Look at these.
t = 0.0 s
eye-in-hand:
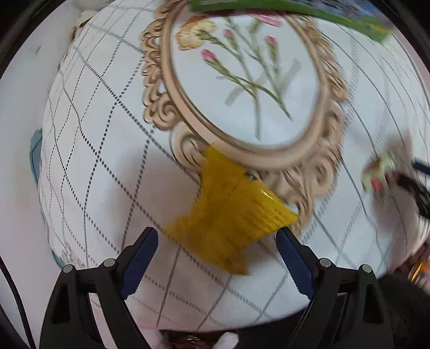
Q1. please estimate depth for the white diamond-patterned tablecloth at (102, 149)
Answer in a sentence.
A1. It's about 6 in away.

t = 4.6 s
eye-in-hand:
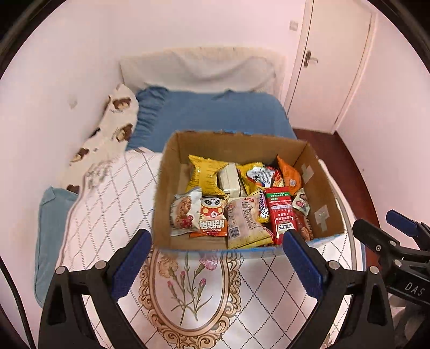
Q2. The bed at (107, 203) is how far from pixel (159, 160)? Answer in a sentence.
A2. I get 7 in.

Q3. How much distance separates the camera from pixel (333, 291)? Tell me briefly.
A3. Looks like 2 in.

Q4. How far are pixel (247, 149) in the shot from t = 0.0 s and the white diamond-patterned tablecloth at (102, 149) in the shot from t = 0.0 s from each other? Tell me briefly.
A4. About 6 in, straight-line.

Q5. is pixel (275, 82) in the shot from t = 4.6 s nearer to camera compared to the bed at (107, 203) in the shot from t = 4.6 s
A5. No

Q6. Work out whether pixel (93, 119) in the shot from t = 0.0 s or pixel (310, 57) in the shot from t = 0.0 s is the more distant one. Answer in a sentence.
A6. Pixel (93, 119) in the shot from t = 0.0 s lies farther out.

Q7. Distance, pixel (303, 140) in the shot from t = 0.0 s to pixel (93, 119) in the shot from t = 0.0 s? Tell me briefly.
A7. roughly 9 in

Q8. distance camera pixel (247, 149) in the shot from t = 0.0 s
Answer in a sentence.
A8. It's roughly 5 in from the lens.

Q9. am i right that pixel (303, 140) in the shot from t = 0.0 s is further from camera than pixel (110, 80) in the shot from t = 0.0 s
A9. No

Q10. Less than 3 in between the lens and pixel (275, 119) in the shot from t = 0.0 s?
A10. No

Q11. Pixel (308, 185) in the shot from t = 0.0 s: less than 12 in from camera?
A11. Yes

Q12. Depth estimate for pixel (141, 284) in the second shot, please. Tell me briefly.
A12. Around 10 in.

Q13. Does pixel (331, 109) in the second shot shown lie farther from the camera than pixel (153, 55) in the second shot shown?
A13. Yes

